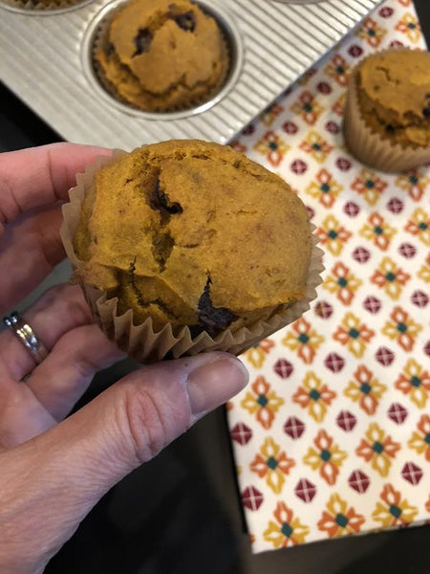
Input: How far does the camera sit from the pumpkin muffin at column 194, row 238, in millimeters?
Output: 215 mm
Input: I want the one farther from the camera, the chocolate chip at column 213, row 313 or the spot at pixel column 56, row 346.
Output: The spot at pixel column 56, row 346
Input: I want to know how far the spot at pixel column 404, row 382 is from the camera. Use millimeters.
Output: 325 mm
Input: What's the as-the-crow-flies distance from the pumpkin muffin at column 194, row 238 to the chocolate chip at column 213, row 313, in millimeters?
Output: 21 mm
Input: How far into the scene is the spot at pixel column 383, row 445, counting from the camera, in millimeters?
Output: 314 mm
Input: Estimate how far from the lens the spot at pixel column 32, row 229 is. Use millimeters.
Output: 308 mm
